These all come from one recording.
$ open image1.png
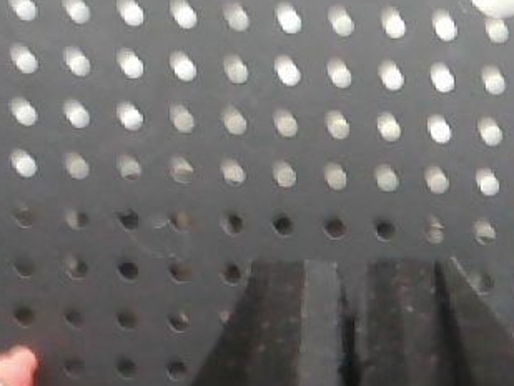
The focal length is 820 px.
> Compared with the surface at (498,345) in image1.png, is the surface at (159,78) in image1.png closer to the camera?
no
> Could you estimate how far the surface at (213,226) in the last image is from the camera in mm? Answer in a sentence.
It's 262 mm away.
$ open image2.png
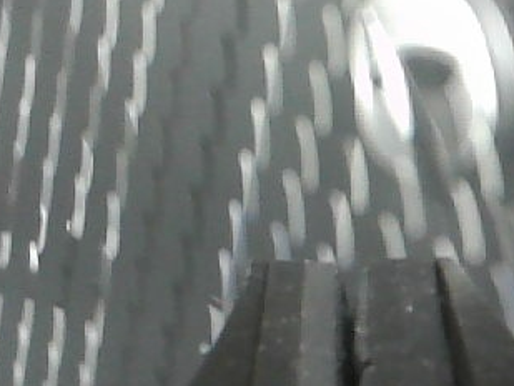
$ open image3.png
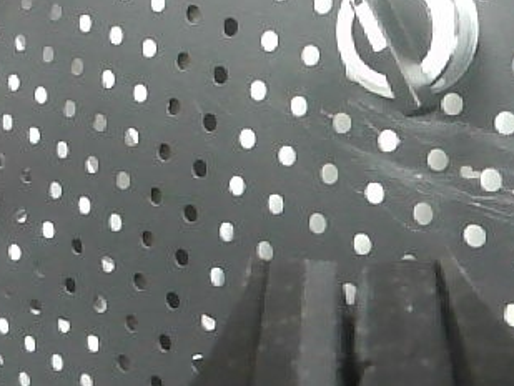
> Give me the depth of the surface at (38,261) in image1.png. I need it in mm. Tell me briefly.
Estimated at 269 mm.
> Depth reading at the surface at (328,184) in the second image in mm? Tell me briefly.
About 238 mm.
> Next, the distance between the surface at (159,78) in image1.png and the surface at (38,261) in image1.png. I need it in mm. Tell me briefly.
Just about 68 mm.
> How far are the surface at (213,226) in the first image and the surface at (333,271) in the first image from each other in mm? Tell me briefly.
154 mm
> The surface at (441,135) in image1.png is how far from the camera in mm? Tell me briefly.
Depth: 250 mm.
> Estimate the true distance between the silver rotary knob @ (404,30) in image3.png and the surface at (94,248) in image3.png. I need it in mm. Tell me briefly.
Around 163 mm, point to point.
